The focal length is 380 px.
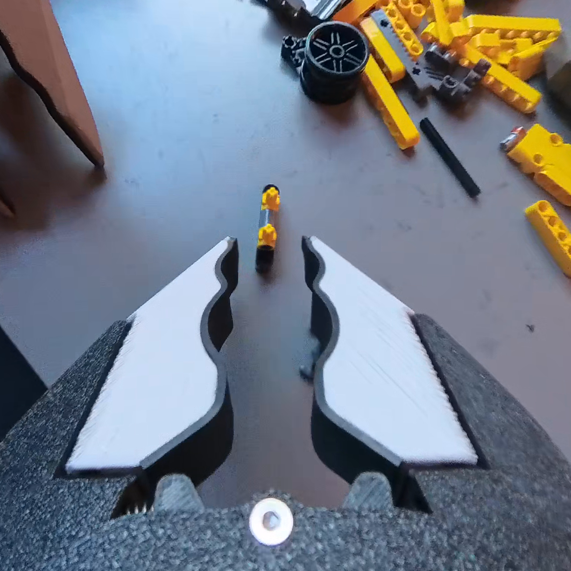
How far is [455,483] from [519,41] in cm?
23.9

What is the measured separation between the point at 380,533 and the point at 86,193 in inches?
6.71

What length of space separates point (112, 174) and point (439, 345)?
0.507ft

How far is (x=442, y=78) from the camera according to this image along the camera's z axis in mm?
200

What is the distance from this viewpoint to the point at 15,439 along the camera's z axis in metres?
0.065

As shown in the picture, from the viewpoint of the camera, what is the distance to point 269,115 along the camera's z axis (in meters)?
0.186

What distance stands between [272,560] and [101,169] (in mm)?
171

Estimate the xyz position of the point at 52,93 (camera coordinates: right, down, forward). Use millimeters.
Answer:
(-89, -74, 140)

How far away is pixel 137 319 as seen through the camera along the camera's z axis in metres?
0.093

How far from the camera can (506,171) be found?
19.4 cm

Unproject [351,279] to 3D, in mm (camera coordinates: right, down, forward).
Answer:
(19, -2, 111)

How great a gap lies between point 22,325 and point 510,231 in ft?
0.732

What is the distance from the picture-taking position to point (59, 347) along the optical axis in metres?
0.150

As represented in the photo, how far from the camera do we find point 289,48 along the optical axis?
187mm

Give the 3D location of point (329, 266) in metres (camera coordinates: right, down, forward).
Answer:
(0.013, -0.006, 0.117)

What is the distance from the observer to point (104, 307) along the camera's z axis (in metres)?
0.155

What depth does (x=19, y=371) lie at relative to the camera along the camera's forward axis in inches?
8.86
